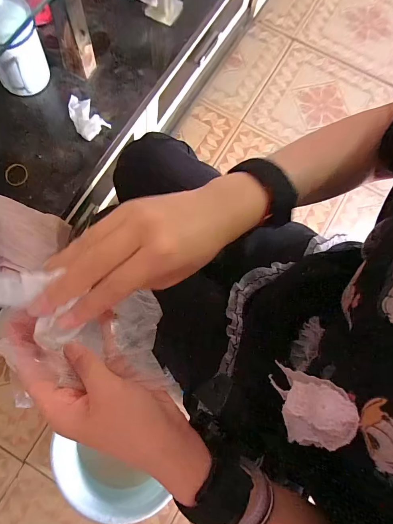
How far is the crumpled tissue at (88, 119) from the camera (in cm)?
58.5
